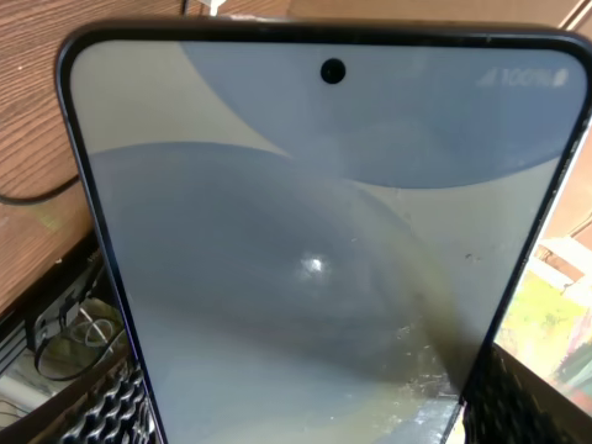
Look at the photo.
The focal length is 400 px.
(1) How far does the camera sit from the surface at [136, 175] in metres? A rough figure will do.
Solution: around 0.06 metres
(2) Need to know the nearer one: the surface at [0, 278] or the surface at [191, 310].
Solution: the surface at [191, 310]
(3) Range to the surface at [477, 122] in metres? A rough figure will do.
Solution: around 0.06 metres
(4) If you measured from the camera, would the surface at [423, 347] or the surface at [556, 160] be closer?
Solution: the surface at [556, 160]
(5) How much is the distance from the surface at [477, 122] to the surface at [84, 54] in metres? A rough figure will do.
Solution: around 0.06 metres
